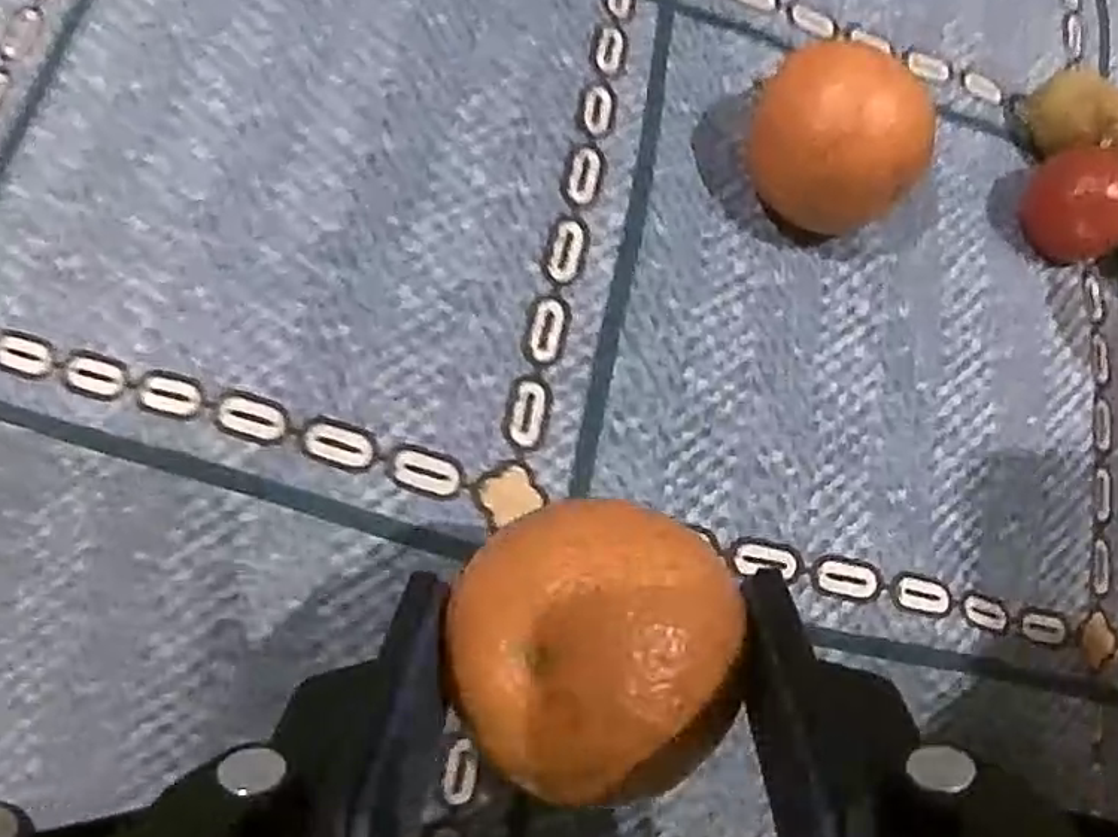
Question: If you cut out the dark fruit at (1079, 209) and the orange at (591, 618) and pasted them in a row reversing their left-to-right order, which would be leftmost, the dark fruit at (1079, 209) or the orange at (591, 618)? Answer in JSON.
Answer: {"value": "the dark fruit"}

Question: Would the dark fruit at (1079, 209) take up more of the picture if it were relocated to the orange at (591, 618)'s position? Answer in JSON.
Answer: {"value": "yes"}

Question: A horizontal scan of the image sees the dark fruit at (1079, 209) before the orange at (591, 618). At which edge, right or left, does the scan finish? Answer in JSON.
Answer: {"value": "left"}

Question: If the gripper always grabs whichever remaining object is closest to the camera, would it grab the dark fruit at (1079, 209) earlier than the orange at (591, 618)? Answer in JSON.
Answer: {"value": "no"}

